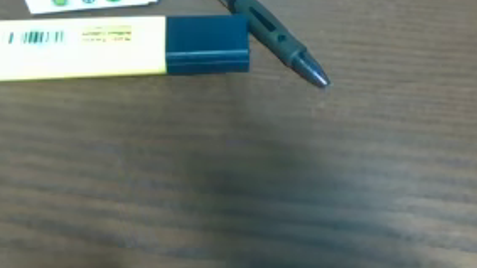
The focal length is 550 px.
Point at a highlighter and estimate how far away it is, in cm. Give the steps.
Location: (48, 49)
Edges: (101, 17), (103, 76)
Size in the image = √((103 − 101)² + (76 − 17)²) = 59 px
Real size ≈ 2.5 cm
Depth = focal length × real size / size in the image = 550 × 2.5 / 59 = 23.3 cm
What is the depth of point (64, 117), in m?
0.216
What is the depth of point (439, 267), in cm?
18.9
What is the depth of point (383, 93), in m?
0.226
